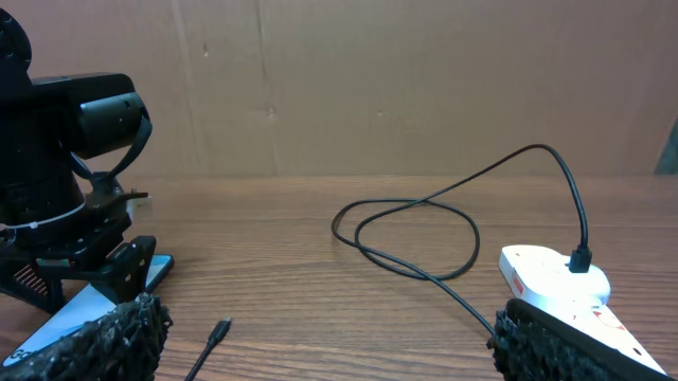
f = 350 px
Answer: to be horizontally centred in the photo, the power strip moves left.
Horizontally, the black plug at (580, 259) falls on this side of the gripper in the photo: right
